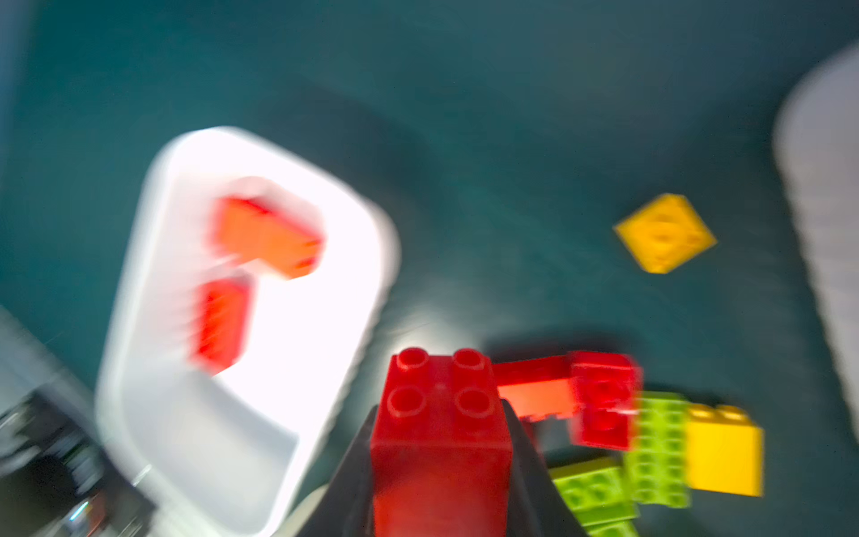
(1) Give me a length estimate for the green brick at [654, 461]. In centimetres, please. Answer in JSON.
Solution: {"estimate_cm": 6.6}
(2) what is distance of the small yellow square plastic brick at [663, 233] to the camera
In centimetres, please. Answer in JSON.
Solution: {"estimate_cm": 17.5}
